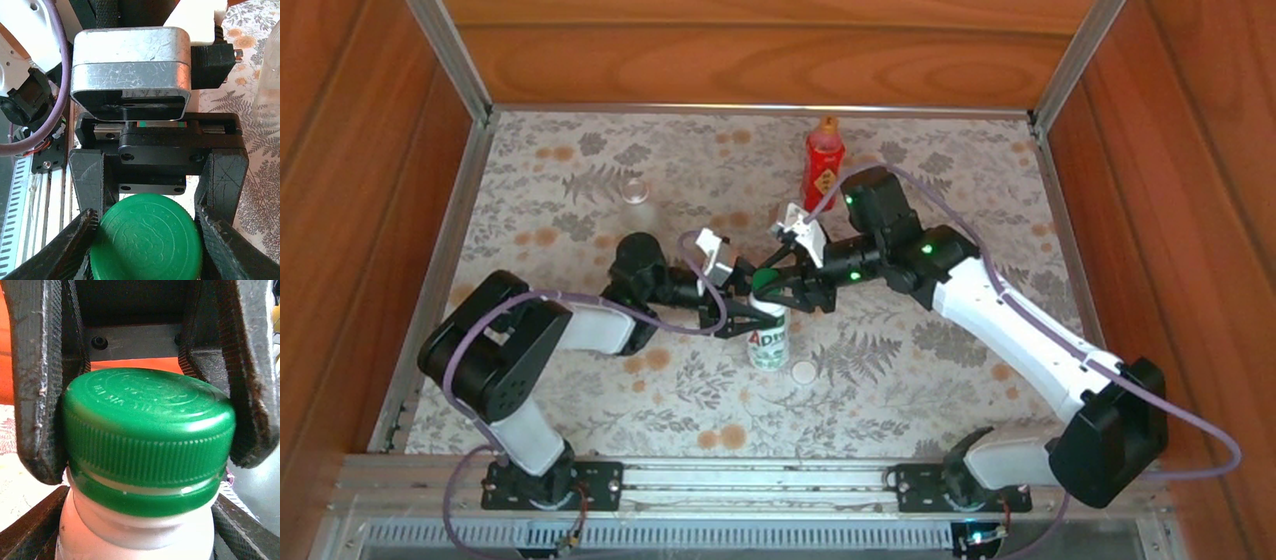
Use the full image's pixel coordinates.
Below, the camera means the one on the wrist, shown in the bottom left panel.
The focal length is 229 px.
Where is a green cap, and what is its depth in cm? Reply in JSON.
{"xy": [149, 426], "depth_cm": 4.8}
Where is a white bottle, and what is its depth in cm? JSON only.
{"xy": [136, 531], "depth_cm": 6.0}
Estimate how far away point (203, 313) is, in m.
0.09
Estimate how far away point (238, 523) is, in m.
0.07
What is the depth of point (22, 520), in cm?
7.0
